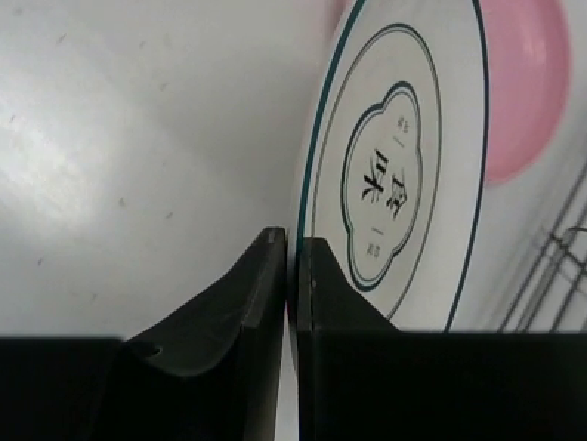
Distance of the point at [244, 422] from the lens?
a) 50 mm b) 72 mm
b) 72 mm
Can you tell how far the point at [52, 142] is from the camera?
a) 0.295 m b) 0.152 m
a) 0.295 m
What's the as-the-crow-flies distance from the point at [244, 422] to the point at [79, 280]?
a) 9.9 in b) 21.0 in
a) 9.9 in
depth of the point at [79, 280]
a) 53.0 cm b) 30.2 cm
b) 30.2 cm
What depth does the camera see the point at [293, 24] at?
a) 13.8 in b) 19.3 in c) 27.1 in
a) 13.8 in
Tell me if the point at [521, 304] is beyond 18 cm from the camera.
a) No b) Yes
b) Yes
